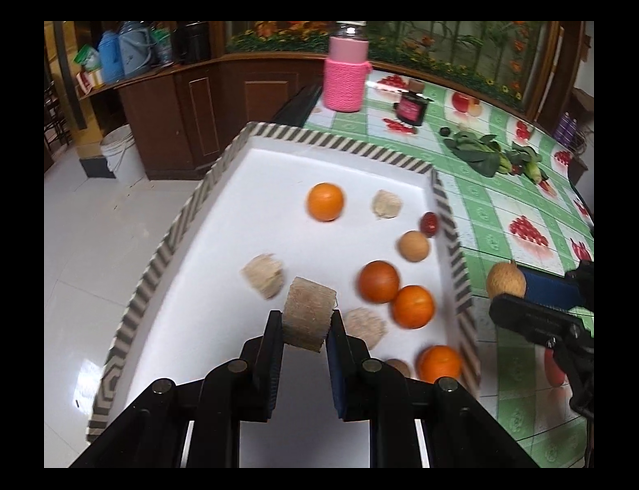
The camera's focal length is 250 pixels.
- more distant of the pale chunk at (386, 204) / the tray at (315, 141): the tray
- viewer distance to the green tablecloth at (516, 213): 29.7 cm
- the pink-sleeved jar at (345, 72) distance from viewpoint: 36.0 cm
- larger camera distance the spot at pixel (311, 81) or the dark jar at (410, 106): the spot at pixel (311, 81)
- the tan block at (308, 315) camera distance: 10.6 cm
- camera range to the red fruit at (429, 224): 23.0 cm
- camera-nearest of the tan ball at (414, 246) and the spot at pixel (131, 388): the spot at pixel (131, 388)
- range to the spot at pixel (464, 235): 25.2 cm
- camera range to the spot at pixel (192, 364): 13.4 cm
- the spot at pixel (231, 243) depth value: 19.7 cm
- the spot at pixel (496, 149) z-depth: 37.1 cm
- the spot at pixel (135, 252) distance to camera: 105.6 cm
